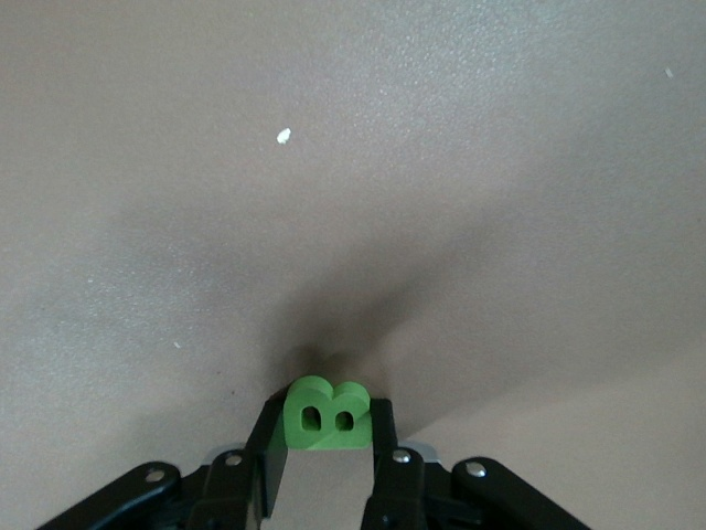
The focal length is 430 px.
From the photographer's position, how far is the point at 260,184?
0.139 metres

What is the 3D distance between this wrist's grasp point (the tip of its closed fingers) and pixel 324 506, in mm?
34

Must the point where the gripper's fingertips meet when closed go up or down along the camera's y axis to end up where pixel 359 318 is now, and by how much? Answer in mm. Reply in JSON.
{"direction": "up", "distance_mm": 42}

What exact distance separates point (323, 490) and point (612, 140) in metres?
0.161

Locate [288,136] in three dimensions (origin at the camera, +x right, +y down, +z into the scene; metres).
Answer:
(-0.021, -0.042, 0.136)

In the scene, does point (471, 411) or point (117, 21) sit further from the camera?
point (471, 411)

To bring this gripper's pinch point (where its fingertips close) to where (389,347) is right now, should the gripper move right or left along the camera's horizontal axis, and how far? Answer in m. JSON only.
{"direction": "right", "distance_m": 0.023}

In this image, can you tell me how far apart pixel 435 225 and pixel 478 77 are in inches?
1.87

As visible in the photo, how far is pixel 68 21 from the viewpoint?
0.426 feet

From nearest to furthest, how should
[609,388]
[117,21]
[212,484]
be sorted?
[212,484]
[117,21]
[609,388]

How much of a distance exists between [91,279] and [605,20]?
186 mm

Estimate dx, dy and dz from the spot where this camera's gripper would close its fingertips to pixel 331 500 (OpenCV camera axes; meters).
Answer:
(0.001, 0.031, 0.001)

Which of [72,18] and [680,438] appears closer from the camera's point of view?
[72,18]

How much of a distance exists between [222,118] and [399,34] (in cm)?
6.1

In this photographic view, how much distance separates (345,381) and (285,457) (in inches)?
1.40

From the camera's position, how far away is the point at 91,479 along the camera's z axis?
0.164 metres

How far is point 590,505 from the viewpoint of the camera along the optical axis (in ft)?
0.540

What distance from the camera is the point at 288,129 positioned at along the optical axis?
13.5 centimetres

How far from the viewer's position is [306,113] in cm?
13.4

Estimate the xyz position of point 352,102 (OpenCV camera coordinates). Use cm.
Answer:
(-0.1, -5.2, 13.3)

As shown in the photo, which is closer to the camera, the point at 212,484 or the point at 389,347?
the point at 212,484

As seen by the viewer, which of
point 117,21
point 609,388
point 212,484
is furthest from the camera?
point 609,388

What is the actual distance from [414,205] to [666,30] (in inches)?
3.61

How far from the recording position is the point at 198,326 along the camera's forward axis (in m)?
0.150

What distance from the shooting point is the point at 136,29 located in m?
0.130

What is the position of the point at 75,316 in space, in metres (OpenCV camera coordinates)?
(-0.099, 0.018, 0.150)

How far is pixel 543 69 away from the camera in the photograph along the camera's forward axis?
131 mm
